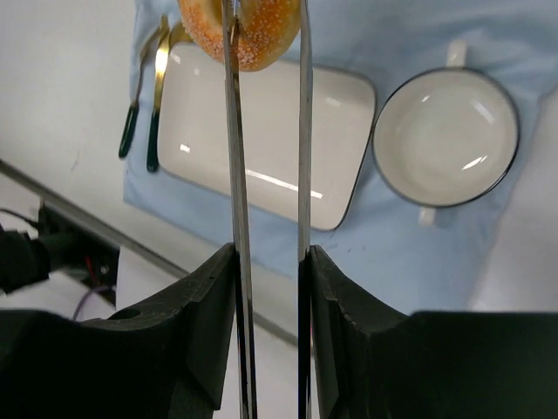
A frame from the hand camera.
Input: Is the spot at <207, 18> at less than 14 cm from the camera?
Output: no
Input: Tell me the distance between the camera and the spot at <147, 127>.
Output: 46 cm
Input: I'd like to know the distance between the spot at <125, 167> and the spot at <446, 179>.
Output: 42 cm
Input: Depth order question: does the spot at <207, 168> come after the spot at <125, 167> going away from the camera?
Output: no
